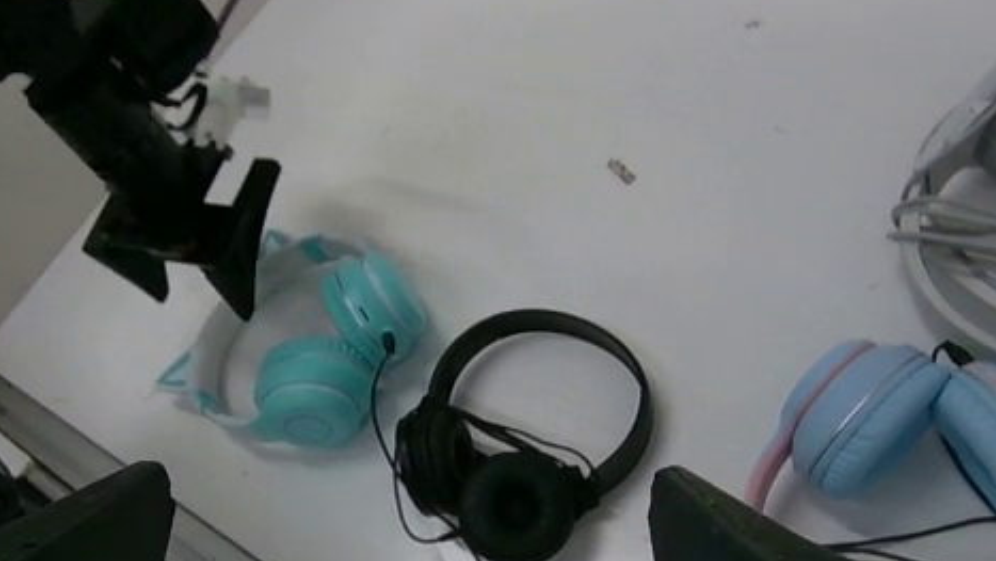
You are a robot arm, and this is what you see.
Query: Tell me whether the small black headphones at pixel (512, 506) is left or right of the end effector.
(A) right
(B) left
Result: (A) right
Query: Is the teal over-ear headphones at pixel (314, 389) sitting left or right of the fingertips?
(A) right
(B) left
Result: (B) left
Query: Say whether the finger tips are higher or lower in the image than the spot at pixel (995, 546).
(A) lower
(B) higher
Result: (B) higher
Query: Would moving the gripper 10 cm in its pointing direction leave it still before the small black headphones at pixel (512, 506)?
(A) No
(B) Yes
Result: (B) Yes
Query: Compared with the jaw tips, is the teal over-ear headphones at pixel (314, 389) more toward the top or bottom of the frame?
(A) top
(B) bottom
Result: (A) top
